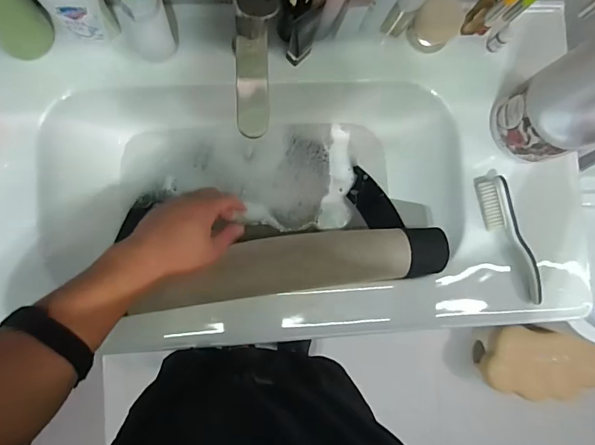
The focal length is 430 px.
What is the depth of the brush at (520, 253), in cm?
63.2
